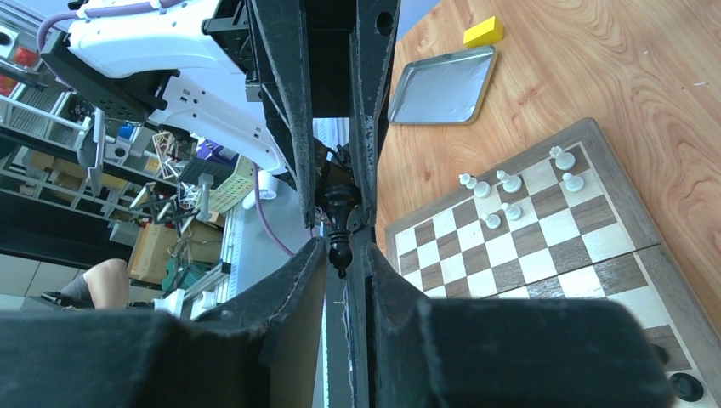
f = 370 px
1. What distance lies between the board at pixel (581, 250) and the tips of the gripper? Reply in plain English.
That's about 10.8 inches.
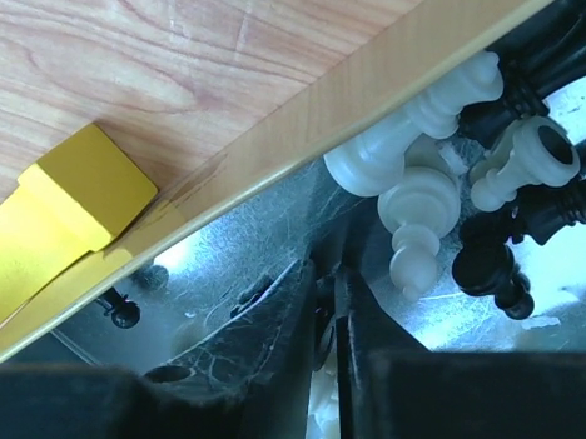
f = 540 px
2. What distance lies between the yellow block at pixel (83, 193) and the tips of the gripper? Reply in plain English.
That's about 2.5 inches.
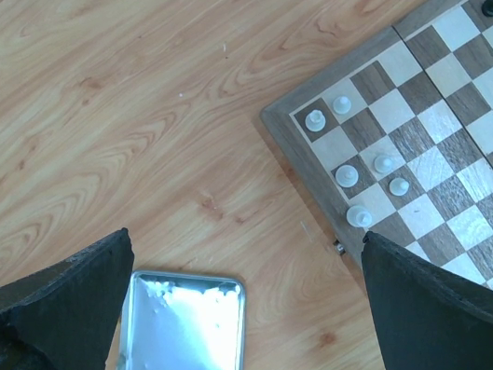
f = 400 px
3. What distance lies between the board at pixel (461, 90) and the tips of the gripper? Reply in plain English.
That's about 11.7 inches.
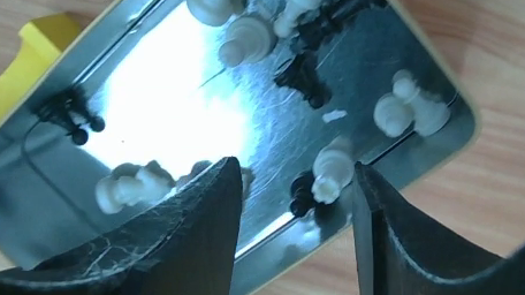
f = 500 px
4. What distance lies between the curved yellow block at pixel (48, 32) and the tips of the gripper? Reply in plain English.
That's about 5.0 inches.
